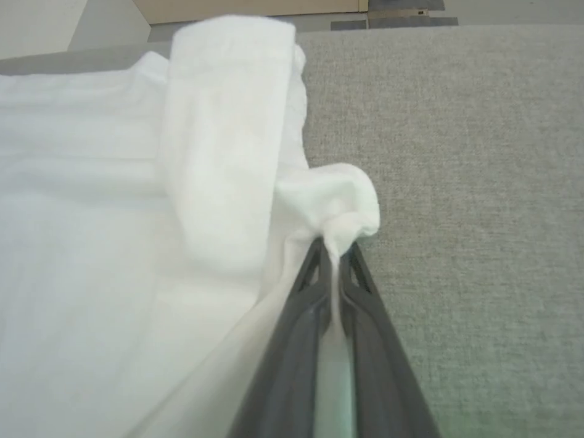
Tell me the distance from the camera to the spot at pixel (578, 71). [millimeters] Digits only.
114
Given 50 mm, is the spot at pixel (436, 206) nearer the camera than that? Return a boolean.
False
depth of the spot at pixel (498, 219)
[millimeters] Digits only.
93
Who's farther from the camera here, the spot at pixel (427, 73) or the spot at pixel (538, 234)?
spot at pixel (427, 73)
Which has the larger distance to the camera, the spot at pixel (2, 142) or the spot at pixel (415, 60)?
spot at pixel (2, 142)
